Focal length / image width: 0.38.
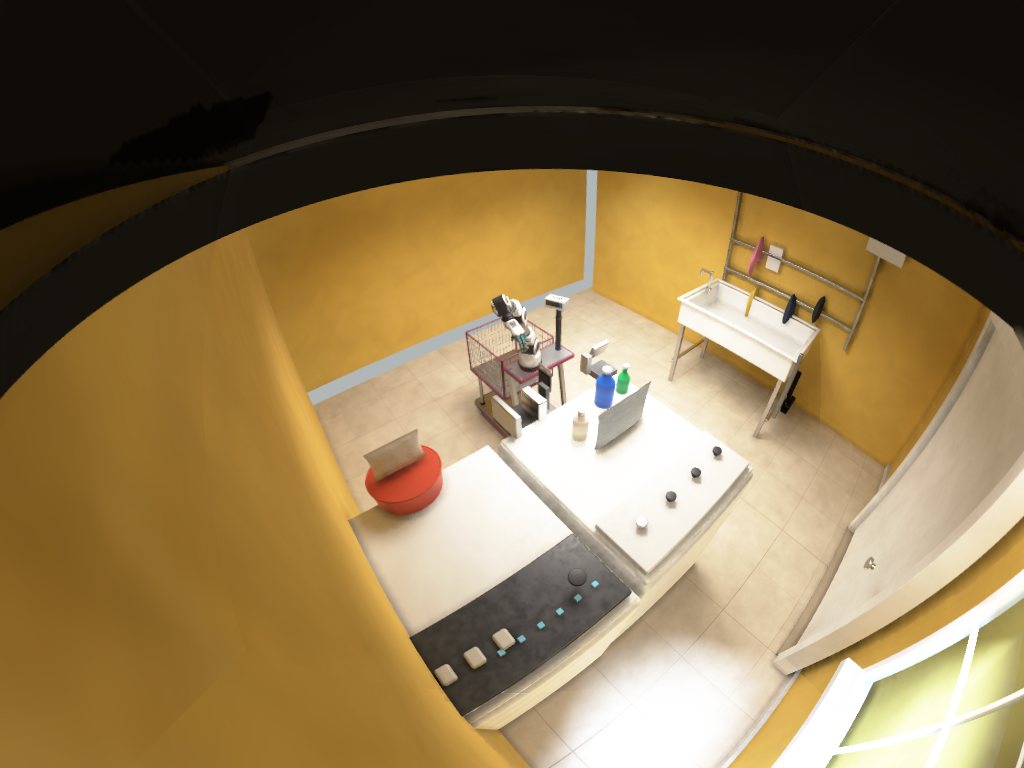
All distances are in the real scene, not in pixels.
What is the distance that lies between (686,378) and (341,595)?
404.9cm

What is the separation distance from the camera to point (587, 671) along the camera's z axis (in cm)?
191.4

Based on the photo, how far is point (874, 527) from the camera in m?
1.836

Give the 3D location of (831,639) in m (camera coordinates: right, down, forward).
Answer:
(1.698, 1.358, 1.275)

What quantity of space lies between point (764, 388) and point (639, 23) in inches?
179.40

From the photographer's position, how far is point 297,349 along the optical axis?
379.2 cm

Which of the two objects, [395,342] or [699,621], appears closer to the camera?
[699,621]

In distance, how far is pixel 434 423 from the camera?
366.1 cm

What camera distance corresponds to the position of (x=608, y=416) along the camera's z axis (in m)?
1.796

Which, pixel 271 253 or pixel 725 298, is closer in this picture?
pixel 271 253

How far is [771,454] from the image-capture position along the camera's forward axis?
3082mm

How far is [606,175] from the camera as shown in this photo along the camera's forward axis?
14.491ft

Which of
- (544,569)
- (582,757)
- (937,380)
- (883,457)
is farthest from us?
(883,457)

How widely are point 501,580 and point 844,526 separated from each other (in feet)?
10.140

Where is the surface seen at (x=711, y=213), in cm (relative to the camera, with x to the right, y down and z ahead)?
(210.6, -180.0, 351.5)

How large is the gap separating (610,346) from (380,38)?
4506 millimetres

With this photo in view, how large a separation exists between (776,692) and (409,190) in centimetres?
529.1

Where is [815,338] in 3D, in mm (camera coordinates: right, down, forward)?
(3014, -452, 3078)

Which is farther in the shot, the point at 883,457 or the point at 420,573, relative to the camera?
the point at 883,457

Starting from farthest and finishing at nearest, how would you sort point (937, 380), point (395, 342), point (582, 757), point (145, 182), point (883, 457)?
1. point (395, 342)
2. point (883, 457)
3. point (937, 380)
4. point (582, 757)
5. point (145, 182)

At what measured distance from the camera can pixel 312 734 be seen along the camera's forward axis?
0.199 m

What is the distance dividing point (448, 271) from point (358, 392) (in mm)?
1747

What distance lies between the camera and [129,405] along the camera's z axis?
0.204m
